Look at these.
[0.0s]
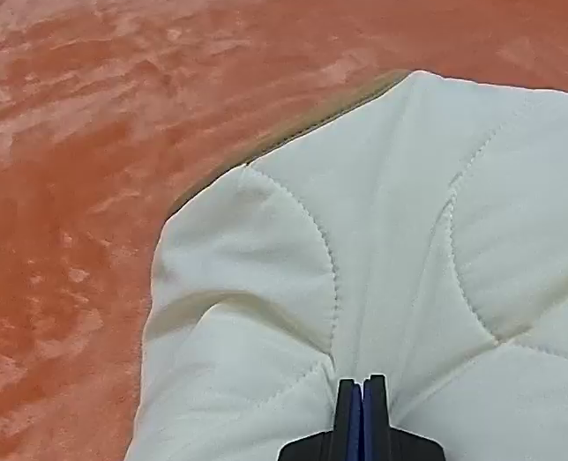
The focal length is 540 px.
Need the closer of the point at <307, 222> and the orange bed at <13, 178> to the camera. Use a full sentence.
Of the point at <307, 222> and the orange bed at <13, 178>, nearest the camera position is the point at <307, 222>.
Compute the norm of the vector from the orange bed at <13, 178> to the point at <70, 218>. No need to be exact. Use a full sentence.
The distance of the orange bed at <13, 178> from the point at <70, 218> is about 53 mm.
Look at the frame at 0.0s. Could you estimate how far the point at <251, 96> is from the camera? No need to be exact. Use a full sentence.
As far as I can tell, the point at <251, 96> is 262 mm from the camera.
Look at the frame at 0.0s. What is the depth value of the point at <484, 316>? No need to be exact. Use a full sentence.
The range from the camera to the point at <484, 316> is 125 mm.
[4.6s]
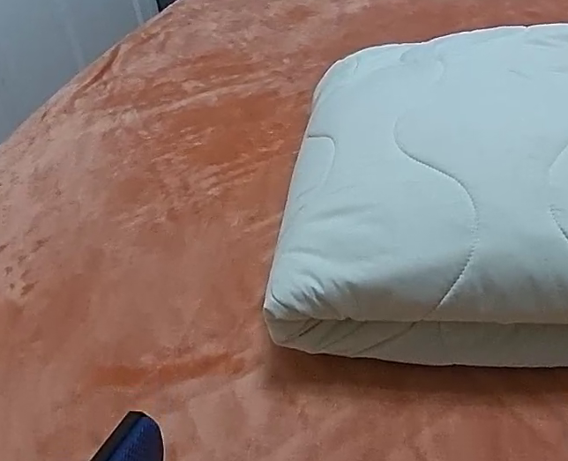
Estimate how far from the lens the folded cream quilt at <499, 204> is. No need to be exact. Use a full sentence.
The distance from the camera to the folded cream quilt at <499, 204> is 255 mm.
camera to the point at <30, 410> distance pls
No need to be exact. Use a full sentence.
The depth at the point at <30, 410> is 304 mm.
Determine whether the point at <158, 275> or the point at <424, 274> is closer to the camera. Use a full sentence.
Between the point at <424, 274> and the point at <158, 275>, the nearer to the camera turns out to be the point at <424, 274>.
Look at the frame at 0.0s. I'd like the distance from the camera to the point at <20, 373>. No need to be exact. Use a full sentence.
The point at <20, 373> is at a depth of 172 mm.
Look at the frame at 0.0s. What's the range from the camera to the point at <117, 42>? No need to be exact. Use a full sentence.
The point at <117, 42> lies at roughly 319 mm from the camera.
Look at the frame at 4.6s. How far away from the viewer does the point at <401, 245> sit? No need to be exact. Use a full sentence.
From where the picture was taken, the point at <401, 245> is about 260 mm away.
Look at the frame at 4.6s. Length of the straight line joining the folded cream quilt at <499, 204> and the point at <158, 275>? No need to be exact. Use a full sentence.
The actual distance between the folded cream quilt at <499, 204> and the point at <158, 275> is close to 244 mm.
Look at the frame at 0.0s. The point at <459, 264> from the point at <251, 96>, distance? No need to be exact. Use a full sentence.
Between the point at <459, 264> and the point at <251, 96>, the distance is 161 mm.
